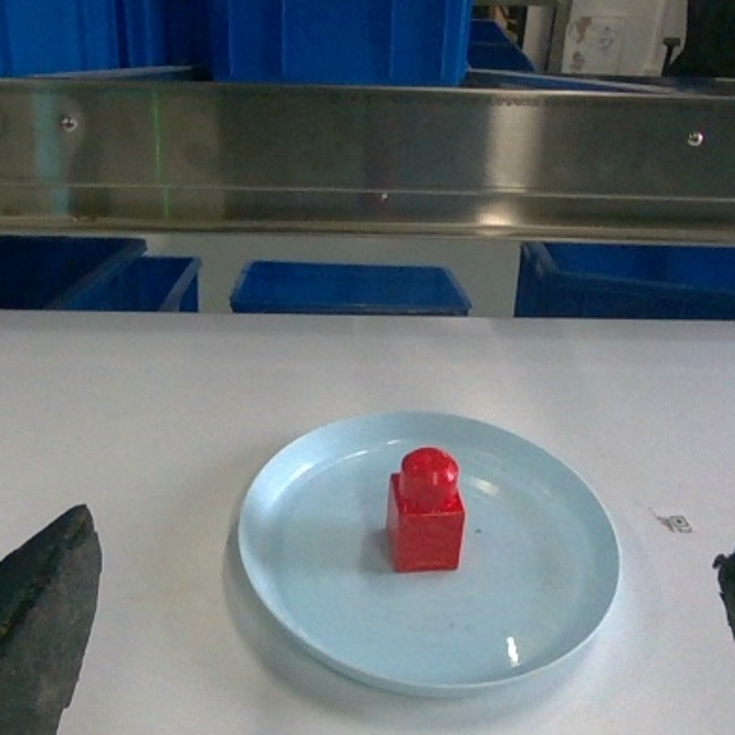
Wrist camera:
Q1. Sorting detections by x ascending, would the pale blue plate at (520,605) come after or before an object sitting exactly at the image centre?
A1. After.

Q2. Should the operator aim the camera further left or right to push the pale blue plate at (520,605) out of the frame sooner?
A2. Left.

